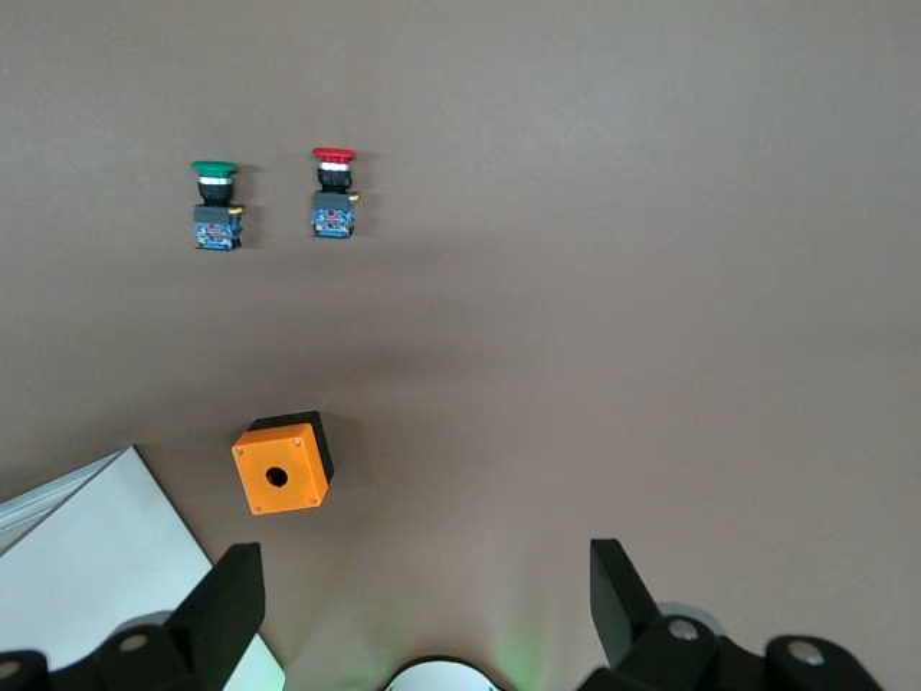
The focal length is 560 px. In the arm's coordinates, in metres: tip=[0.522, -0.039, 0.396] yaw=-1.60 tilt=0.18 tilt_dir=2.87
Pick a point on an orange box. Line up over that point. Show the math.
Orange box: pixel (282, 459)
Going straight down, the gripper lands at: (466, 292)
Error right in the picture ≈ -0.178 m
Error up in the picture ≈ -0.151 m
Picture right, in the arm's axes = (cos(yaw), sin(yaw)) = (cos(-1.60), sin(-1.60)) = (-0.029, -1.000)
Picture up, in the arm's axes = (-sin(yaw), cos(yaw)) = (1.000, -0.029)
Move = error right × picture right + error up × picture up = -0.178 × (-0.029, -1.000) + (-0.151) × (1.000, -0.029) = (-0.146, 0.182) m
Goal = tip + move = (0.522, -0.039) + (-0.146, 0.182) = (0.376, 0.143) m
Length of the move = √((-0.146)² + 0.182²) = 0.233 m
Lined up to begin with (within 0.02 m)? 0.233 ≥ 0.02, so no
